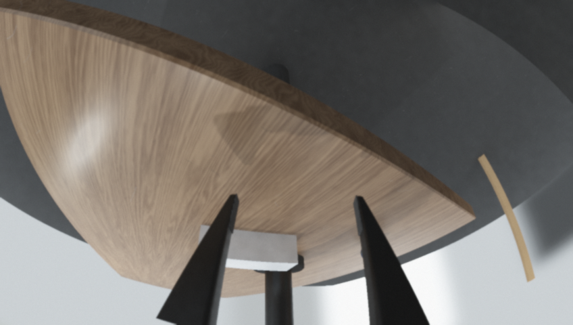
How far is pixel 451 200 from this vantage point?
0.758ft

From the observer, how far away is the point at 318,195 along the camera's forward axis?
19.1cm

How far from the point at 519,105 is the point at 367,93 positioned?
111.3 cm

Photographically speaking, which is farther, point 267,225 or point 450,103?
point 450,103

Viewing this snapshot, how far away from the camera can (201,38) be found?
2.028 feet

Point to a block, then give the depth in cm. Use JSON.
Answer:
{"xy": [259, 250], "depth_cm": 24.1}

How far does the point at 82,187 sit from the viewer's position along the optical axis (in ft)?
0.577

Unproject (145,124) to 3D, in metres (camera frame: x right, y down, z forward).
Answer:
(-0.089, -0.024, 0.120)

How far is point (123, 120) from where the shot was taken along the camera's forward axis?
11.5 centimetres

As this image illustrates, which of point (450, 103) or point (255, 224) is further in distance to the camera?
point (450, 103)

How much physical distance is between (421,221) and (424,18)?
2.309 ft

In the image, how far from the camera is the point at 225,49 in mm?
658

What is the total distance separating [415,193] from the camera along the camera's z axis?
0.659 ft

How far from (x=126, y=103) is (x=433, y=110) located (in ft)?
3.671

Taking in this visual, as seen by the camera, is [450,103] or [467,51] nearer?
[467,51]

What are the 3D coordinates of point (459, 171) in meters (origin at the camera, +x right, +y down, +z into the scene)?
(1.279, 0.067, 1.293)

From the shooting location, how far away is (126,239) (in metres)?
0.307

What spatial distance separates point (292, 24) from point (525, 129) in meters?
1.781
